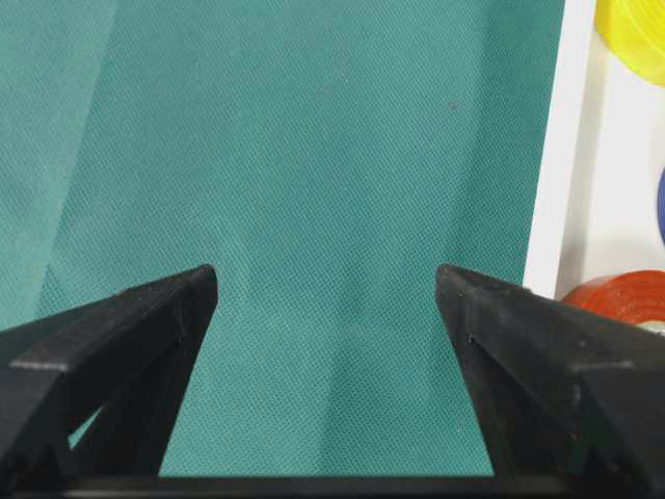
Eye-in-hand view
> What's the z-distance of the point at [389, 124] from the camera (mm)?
Maybe 259 millimeters.
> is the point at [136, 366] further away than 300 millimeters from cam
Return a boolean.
False
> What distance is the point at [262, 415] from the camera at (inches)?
Close to 9.2 inches.
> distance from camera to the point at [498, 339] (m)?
0.116 meters, roughly.
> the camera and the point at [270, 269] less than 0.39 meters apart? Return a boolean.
True
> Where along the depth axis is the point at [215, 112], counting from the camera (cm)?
Maybe 24.6 centimeters.
